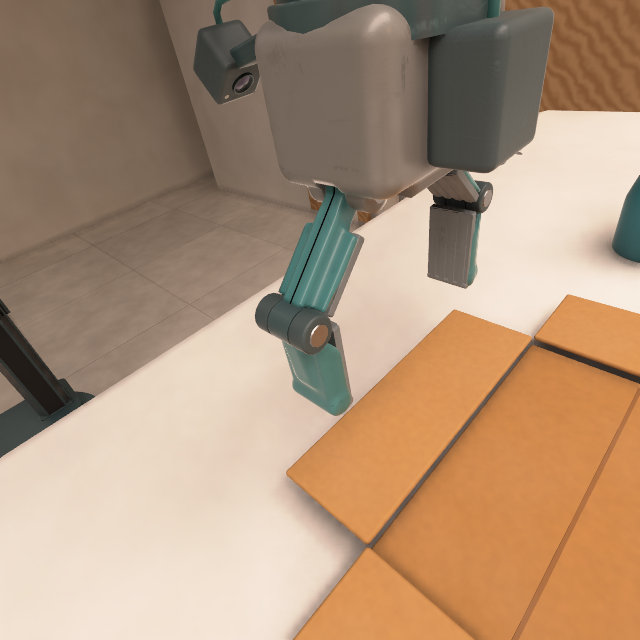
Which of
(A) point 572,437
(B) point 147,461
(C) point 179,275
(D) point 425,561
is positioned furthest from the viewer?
(C) point 179,275

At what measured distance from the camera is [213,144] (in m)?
2.849

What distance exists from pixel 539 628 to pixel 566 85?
150.4 centimetres

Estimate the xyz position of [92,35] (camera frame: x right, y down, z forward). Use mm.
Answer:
(-1424, -1780, 2583)

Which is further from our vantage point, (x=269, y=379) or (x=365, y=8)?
(x=269, y=379)

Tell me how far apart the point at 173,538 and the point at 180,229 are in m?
2.616

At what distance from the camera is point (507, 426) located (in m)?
0.239

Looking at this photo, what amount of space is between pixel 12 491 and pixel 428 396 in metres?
0.278

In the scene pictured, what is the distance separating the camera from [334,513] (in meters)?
0.208

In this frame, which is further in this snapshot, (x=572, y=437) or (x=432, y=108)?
(x=572, y=437)

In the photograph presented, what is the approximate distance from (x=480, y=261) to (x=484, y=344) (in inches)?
5.58

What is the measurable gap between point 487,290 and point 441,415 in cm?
16.1

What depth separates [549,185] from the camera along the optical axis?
0.506 metres

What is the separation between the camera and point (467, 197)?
194mm

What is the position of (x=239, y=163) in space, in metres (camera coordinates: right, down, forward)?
(-0.536, -1.043, 2.751)

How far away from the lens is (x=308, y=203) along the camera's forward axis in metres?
2.467

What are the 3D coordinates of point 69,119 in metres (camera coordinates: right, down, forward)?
(-1.605, -1.285, 2.645)

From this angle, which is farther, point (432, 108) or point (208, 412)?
point (208, 412)

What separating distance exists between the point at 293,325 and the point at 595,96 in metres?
1.491

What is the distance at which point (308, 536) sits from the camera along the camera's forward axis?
0.219m

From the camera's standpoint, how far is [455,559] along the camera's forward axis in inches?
7.44

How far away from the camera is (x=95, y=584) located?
0.710ft

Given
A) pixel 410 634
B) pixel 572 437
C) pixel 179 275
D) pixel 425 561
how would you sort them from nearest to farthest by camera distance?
pixel 410 634, pixel 425 561, pixel 572 437, pixel 179 275
